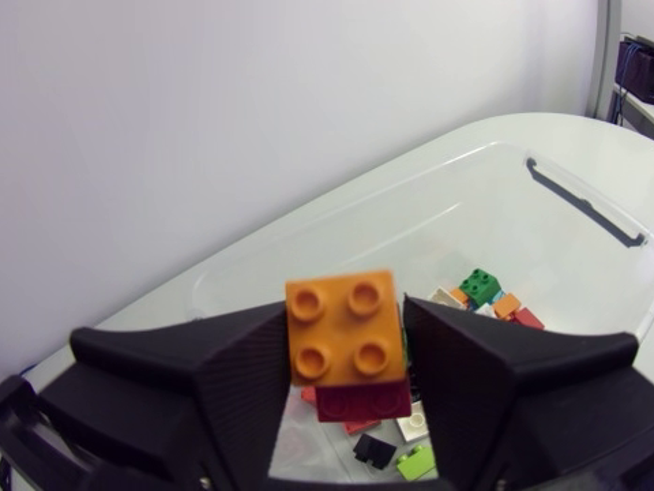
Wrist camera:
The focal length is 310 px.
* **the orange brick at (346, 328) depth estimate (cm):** 9.1
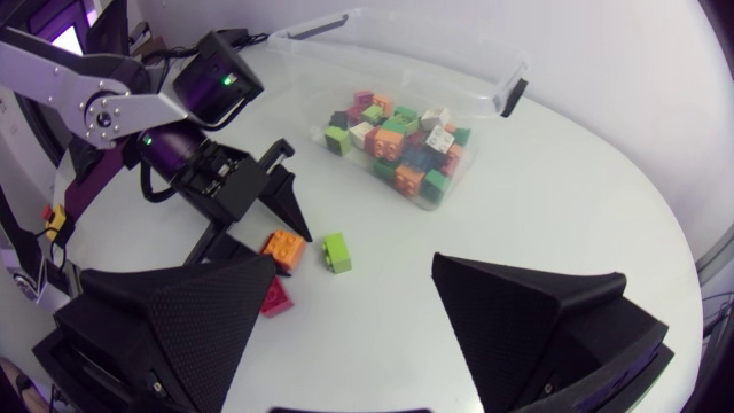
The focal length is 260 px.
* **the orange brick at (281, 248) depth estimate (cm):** 25.0
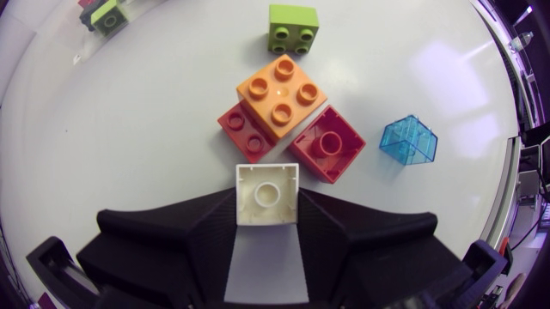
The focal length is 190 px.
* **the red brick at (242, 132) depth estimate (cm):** 10.3
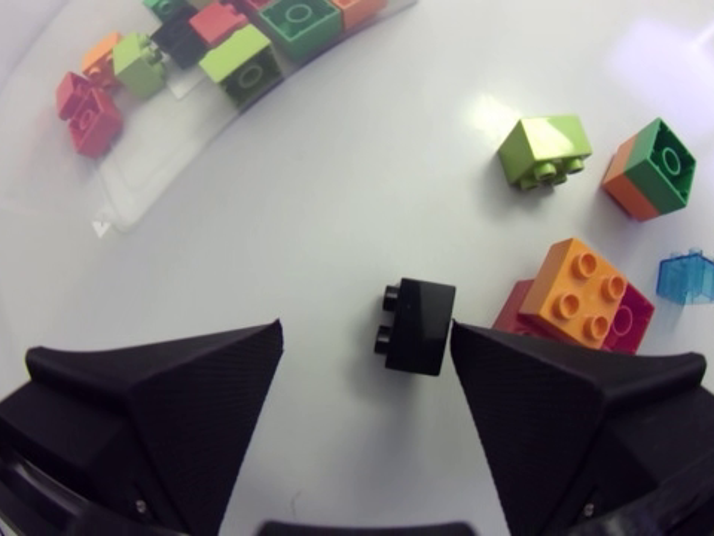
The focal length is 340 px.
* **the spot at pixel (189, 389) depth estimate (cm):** 5.8
